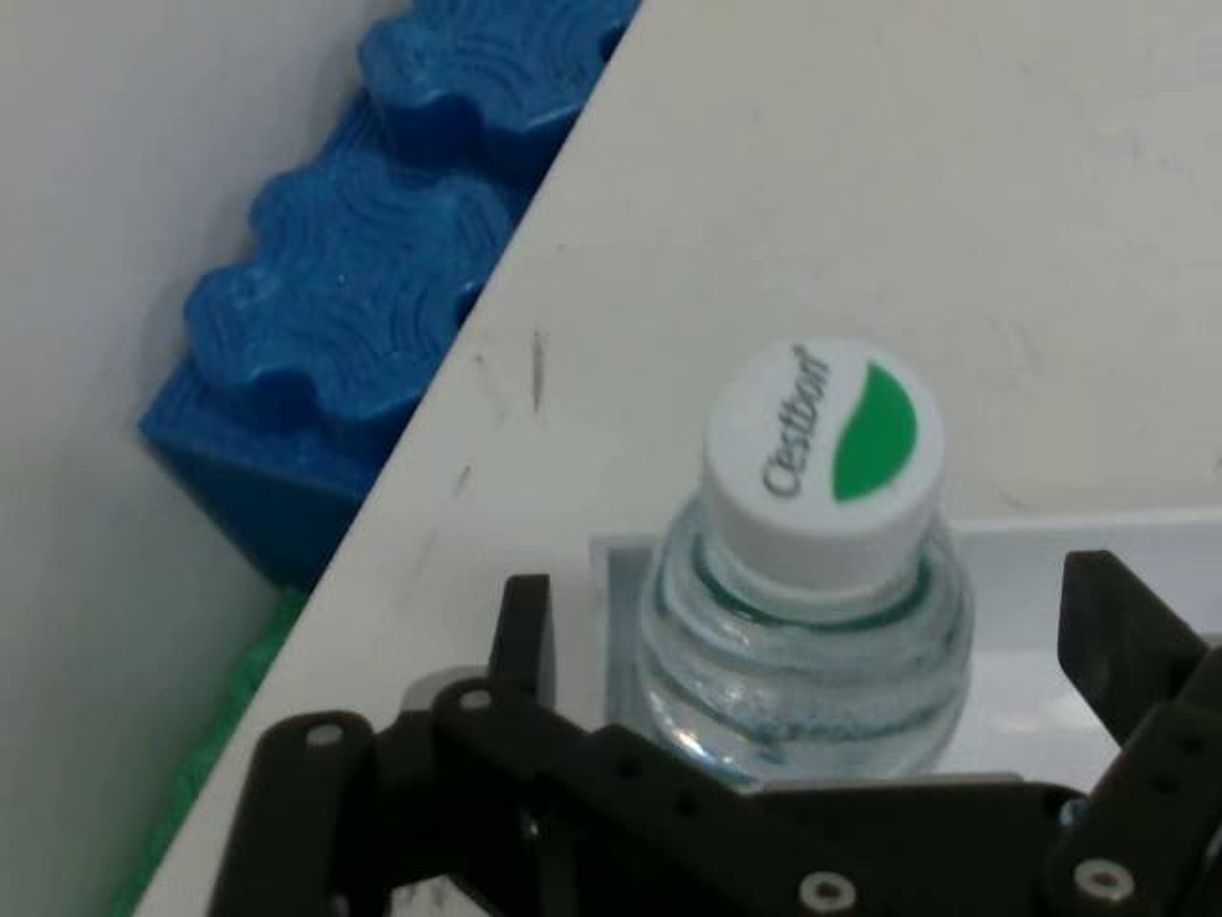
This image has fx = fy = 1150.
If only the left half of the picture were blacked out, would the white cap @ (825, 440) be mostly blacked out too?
no
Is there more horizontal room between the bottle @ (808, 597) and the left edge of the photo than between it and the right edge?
yes
